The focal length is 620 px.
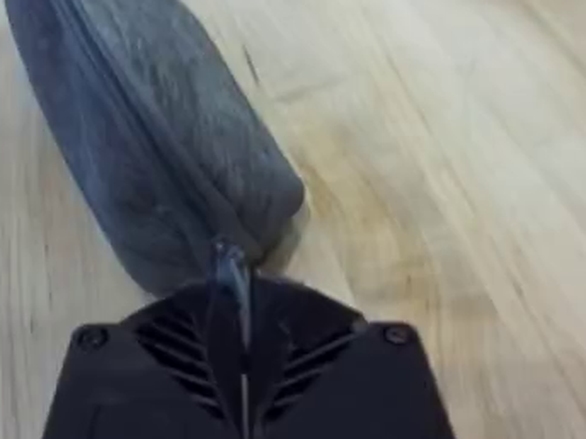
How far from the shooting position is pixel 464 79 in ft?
0.992

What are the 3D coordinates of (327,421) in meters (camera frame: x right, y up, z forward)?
(0.007, -0.039, 0.120)

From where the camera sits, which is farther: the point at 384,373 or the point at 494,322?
the point at 494,322

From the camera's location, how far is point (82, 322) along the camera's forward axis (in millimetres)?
238

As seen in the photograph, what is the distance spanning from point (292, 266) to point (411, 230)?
0.050 meters

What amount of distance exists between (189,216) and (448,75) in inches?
6.40

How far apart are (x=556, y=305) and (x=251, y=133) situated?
125 millimetres

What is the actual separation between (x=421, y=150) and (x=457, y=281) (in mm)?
67

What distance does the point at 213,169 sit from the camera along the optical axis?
0.200 metres

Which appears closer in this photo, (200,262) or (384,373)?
(384,373)

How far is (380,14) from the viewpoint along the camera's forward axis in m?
0.338

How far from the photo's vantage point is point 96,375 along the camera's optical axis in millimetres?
128

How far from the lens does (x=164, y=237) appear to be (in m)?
0.210

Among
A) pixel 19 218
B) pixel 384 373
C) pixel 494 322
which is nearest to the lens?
pixel 384 373

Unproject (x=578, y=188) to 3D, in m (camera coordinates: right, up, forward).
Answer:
(0.113, 0.012, 0.258)

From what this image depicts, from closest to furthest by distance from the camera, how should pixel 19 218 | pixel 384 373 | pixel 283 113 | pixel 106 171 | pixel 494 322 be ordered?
pixel 384 373 < pixel 106 171 < pixel 494 322 < pixel 19 218 < pixel 283 113

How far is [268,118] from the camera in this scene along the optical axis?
29.8 cm

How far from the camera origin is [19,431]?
213 millimetres

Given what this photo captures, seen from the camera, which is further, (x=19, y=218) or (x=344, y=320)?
(x=19, y=218)

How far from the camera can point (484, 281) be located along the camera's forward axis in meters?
0.236

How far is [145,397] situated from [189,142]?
0.305 feet

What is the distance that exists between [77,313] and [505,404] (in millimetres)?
159

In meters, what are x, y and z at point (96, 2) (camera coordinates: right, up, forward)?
(-0.064, 0.071, 0.201)
